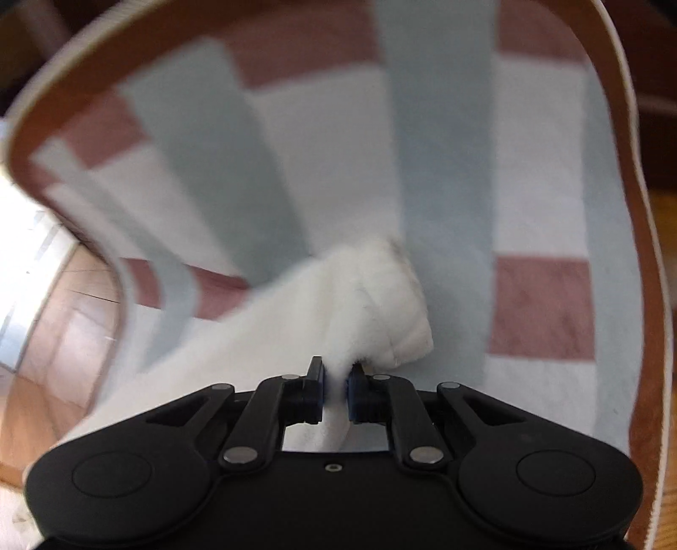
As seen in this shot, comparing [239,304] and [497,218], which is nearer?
[497,218]

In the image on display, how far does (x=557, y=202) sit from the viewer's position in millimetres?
168

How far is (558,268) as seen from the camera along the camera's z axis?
0.538 ft

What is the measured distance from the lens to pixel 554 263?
6.52 inches

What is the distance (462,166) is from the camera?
183mm

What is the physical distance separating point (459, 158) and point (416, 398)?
0.163 m

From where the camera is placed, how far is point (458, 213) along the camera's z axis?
0.195 meters

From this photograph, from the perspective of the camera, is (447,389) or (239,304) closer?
(447,389)

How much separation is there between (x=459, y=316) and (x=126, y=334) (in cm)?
41.2

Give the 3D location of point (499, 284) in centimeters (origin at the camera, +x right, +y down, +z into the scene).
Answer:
(10.4, -0.8, 17.8)

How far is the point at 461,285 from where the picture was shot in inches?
7.47

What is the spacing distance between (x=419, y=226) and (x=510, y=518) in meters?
0.194

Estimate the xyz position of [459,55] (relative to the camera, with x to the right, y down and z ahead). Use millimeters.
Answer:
(70, -133, 127)

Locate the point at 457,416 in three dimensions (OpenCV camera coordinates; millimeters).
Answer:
(32, 31, 74)

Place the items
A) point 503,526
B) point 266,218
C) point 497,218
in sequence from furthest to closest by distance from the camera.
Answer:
point 266,218
point 497,218
point 503,526

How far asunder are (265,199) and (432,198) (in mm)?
122

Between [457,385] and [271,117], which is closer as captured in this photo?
[457,385]

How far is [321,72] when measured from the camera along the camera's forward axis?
0.147 meters

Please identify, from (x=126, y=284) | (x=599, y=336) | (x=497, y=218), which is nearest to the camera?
(x=599, y=336)

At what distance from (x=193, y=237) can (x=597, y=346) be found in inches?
12.84

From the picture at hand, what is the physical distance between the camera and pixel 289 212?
0.775 feet

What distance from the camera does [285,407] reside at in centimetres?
9.2

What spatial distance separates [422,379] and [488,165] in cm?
14.4
